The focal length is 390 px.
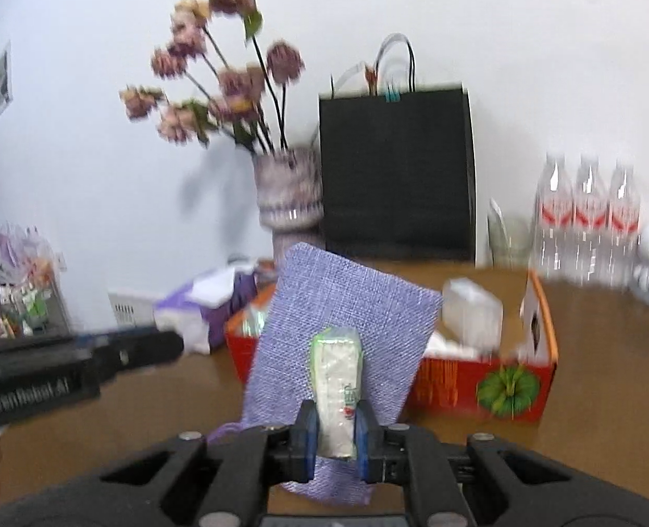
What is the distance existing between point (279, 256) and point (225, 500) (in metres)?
0.71

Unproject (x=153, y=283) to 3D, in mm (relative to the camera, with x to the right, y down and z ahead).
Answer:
(-543, 51, 1148)

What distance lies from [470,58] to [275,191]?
424 millimetres

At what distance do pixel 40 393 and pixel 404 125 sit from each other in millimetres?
581

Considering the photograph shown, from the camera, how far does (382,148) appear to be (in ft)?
1.97

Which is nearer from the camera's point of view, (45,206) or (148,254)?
(148,254)

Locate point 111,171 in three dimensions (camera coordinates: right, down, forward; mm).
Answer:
(-670, -312, 1077)

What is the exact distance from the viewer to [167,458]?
2.90 inches

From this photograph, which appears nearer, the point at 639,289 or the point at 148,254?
the point at 639,289

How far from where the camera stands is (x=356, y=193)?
2.102 ft

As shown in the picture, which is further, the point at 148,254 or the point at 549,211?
the point at 148,254

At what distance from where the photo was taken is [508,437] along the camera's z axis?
288 mm

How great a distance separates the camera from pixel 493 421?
1.020 ft

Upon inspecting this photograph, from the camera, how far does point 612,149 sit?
0.51 meters

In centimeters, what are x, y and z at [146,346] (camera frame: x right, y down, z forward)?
(-8.4, 3.6, 16.5)

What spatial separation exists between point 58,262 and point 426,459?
1.85 metres

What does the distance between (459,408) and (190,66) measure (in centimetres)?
91.1

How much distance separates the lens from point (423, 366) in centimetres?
31.8

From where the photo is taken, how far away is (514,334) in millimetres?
448

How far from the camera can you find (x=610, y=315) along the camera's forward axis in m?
0.46

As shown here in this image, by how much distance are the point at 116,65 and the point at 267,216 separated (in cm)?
76.6

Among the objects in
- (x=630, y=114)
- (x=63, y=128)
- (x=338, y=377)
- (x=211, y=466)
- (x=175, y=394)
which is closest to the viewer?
(x=211, y=466)

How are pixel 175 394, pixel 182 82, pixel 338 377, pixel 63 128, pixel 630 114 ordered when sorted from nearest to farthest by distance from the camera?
1. pixel 338 377
2. pixel 175 394
3. pixel 630 114
4. pixel 182 82
5. pixel 63 128
